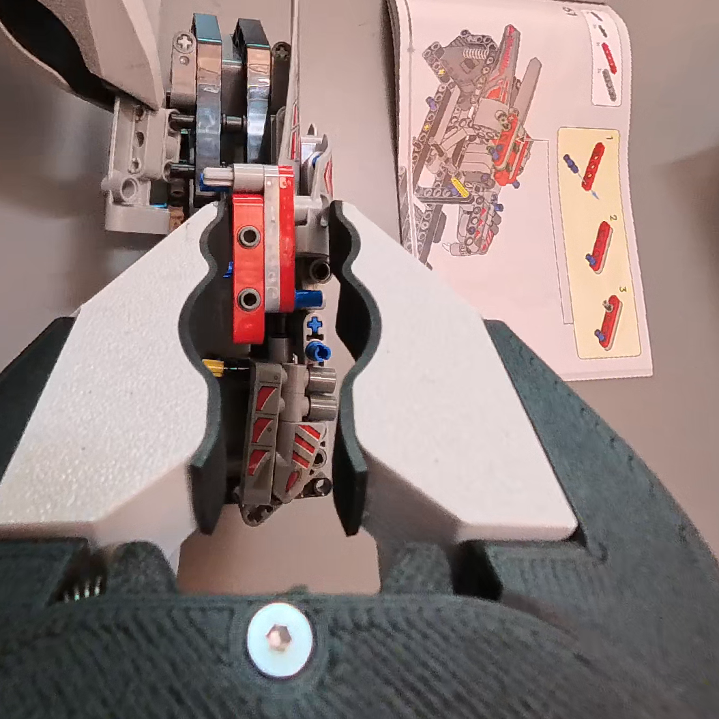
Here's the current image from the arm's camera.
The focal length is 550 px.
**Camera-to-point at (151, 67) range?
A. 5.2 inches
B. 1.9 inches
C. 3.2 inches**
A. 5.2 inches

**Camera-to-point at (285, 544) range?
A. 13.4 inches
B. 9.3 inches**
B. 9.3 inches

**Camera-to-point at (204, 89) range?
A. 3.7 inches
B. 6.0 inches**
B. 6.0 inches

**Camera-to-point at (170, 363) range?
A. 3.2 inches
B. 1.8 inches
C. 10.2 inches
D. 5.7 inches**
A. 3.2 inches

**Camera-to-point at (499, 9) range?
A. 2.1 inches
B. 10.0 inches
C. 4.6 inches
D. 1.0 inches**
B. 10.0 inches

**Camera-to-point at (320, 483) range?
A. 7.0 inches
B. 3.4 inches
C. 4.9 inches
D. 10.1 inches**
A. 7.0 inches

